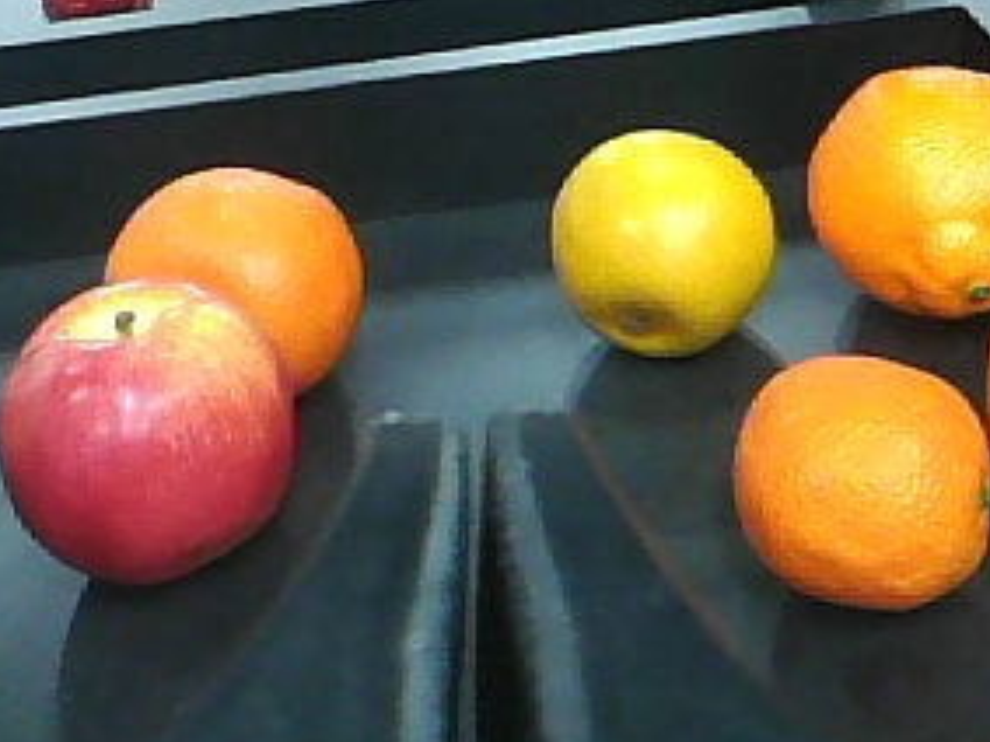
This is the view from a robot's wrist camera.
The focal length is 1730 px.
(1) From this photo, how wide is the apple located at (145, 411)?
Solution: Roughly 9.2 centimeters.
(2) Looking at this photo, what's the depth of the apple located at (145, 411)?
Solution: Somewhere near 53.1 centimeters.
